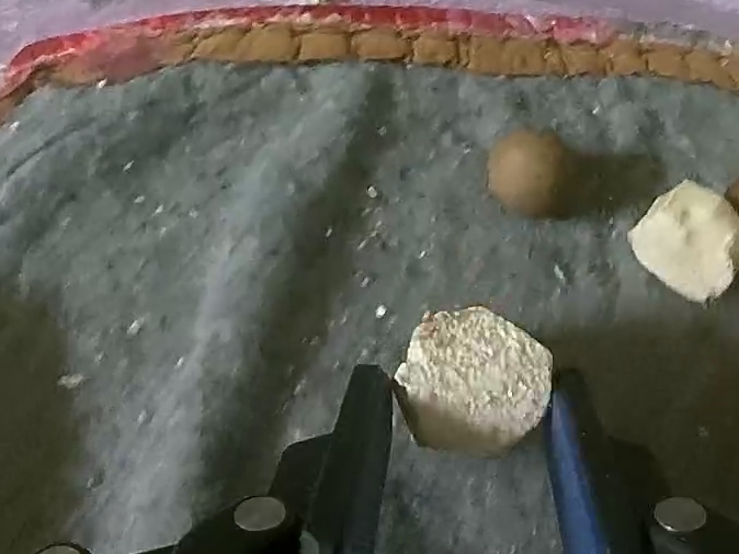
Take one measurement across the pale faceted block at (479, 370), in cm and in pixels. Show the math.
Actual size ≈ 2.6 cm
Endpoints: (443, 451), (504, 318)
Size in pixels = √((504 - 443)² + (451 - 318)²) = 146 px
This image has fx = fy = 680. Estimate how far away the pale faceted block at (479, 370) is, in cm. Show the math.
Depth = focal length × actual size / size in pixels = 680 × 2.6 / 146 = 12.1 cm
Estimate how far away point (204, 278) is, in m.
0.146
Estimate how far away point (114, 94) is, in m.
0.165
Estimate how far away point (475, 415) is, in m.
0.112
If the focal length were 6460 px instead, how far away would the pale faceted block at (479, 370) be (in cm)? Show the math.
Depth = focal length × actual size / size in pixels = 6460 × 2.6 / 146 = 115.0 cm
